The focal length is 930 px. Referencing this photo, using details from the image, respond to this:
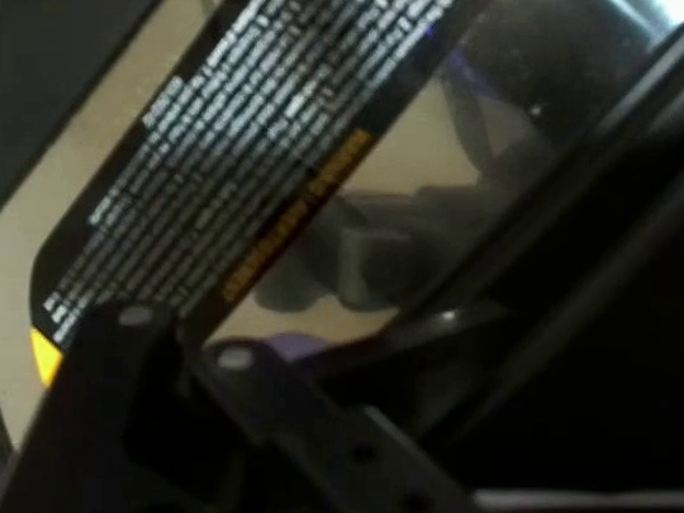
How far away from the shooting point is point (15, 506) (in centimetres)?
9.4

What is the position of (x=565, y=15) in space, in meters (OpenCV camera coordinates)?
(0.036, -0.039, 0.147)

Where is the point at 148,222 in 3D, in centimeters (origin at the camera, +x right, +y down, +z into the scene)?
(-3.6, -0.6, 17.0)

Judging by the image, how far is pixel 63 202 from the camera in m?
0.18

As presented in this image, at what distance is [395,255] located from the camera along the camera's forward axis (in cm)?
16.1

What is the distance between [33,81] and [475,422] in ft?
0.35

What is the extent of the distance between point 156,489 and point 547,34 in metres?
0.09

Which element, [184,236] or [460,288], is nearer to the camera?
[460,288]

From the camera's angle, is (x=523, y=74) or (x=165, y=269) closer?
(x=523, y=74)

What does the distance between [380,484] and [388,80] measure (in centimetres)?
8.1

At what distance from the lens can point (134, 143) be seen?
0.17m

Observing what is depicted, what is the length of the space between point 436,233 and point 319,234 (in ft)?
0.07

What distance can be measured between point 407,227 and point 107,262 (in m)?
0.06

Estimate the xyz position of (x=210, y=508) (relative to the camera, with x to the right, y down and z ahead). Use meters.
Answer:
(-0.014, 0.027, 0.101)

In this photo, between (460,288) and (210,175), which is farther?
(210,175)

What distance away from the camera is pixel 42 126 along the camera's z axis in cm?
17.5

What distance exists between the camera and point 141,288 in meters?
0.17

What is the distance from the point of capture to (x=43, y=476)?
3.88 inches

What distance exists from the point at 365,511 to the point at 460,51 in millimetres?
87

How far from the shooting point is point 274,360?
0.12 m

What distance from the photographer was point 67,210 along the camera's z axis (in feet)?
0.58
